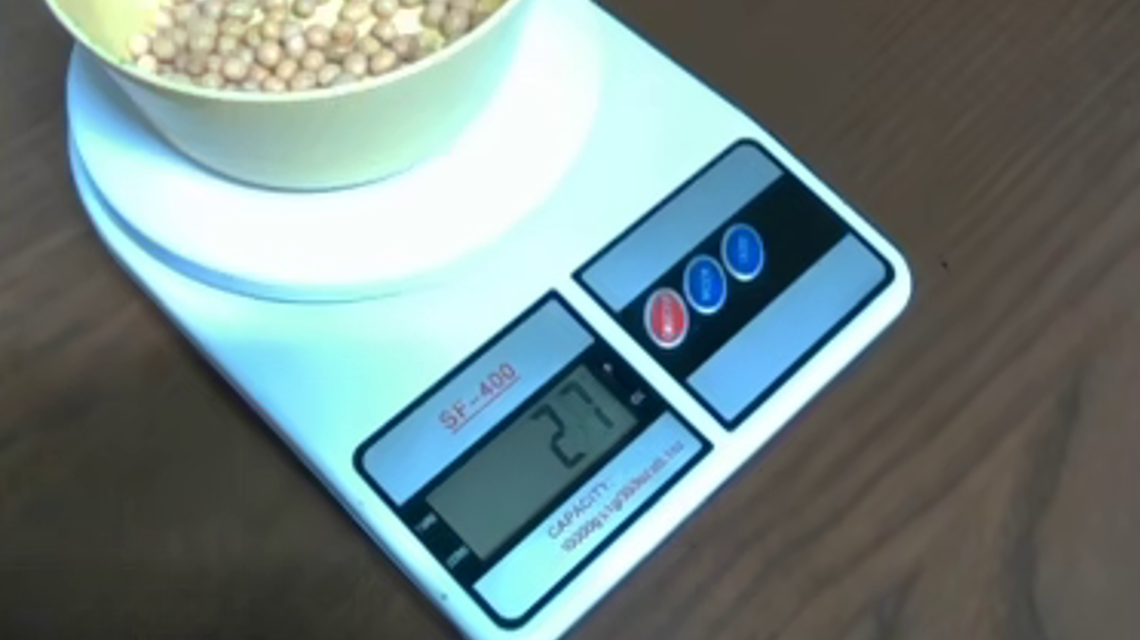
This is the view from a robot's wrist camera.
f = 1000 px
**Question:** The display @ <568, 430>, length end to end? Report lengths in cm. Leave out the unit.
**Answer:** 5.1

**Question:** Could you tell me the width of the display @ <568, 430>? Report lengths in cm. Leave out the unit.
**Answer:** 2.0

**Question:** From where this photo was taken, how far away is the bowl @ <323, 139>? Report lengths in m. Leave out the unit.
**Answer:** 0.213

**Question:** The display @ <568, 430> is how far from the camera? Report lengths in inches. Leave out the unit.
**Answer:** 9.3

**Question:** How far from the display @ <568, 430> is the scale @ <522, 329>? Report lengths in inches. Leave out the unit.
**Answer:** 1.1

